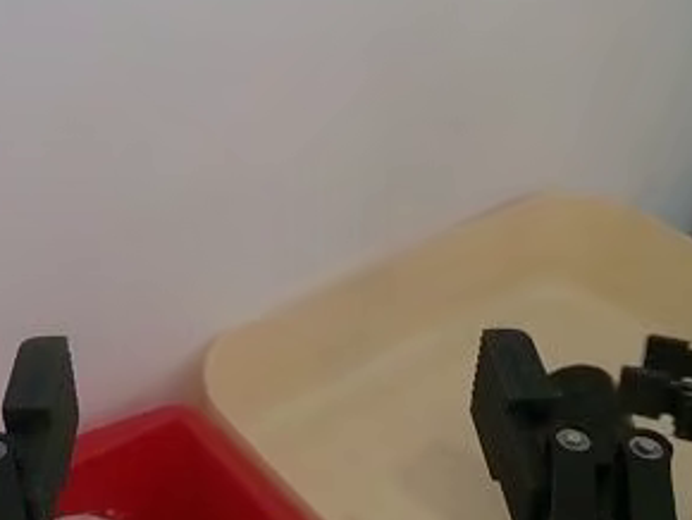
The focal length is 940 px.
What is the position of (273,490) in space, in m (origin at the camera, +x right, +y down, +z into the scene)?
(-0.034, 0.106, 0.431)

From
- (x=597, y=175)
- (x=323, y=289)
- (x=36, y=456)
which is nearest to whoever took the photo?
(x=36, y=456)

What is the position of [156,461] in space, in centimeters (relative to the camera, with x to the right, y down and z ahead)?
(-9.5, 10.1, 46.1)

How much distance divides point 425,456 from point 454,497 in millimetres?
36

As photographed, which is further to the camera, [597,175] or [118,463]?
[597,175]

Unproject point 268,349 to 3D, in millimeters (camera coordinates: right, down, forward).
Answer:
(-45, 52, 539)

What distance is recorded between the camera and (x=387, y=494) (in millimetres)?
557

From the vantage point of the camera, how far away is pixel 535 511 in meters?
0.15

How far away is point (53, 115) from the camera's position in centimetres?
36.1

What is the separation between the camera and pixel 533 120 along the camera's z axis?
62.9cm

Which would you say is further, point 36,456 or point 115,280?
point 115,280

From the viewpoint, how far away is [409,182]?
22.30 inches

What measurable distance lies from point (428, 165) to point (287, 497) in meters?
0.23

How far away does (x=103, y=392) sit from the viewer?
0.46 meters

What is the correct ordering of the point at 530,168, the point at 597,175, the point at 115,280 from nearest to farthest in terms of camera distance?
the point at 115,280 < the point at 530,168 < the point at 597,175

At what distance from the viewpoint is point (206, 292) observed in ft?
1.58

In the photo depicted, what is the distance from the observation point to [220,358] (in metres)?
0.51

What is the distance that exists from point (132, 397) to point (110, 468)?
0.05m

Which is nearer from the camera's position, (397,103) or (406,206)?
(397,103)

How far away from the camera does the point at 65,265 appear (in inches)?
15.89

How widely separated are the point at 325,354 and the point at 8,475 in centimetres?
44.1

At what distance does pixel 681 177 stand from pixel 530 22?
1.149 ft

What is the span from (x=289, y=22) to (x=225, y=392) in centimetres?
20.5
